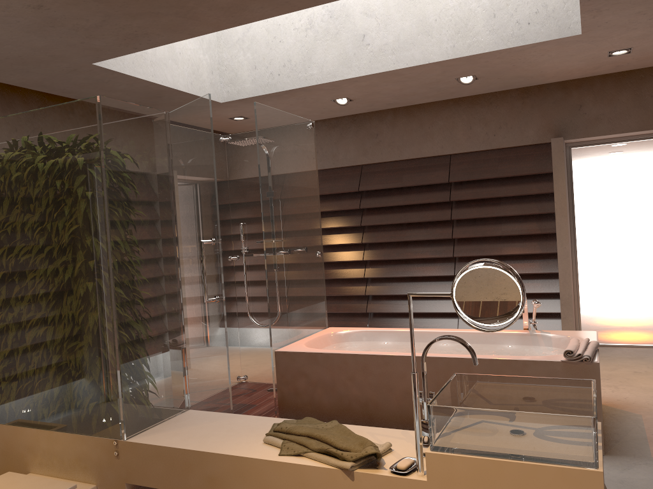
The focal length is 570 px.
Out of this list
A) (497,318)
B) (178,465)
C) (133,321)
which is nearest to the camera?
(497,318)

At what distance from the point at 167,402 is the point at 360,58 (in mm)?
3218

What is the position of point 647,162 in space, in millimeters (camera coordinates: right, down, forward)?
(2991, -763, 5267)

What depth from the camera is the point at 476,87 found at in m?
5.09

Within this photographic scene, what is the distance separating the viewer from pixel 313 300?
14.6 ft

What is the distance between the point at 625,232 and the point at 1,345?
17.1 feet

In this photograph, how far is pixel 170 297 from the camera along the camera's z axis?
2.21 metres

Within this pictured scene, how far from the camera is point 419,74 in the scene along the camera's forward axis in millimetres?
4518

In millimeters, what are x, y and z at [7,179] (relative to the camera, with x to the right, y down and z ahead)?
(-1215, -247, 2157)

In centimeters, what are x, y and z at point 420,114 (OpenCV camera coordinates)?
(98, -135, 587)

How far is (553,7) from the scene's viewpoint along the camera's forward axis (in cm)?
385

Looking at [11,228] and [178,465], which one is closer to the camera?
[178,465]

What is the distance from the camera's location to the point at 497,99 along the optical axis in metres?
5.54

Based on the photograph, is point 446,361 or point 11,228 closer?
point 11,228

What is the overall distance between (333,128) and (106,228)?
15.1 feet

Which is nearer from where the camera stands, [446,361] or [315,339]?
[446,361]

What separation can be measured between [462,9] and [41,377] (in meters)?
3.61

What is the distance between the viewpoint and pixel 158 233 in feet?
7.10

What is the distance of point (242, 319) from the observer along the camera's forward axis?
16.5 feet

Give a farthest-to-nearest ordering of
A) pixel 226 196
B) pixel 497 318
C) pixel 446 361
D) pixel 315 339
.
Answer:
pixel 226 196
pixel 315 339
pixel 446 361
pixel 497 318

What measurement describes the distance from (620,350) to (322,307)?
2.91 metres

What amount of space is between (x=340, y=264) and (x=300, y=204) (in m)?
2.11

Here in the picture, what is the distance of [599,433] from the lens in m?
1.55
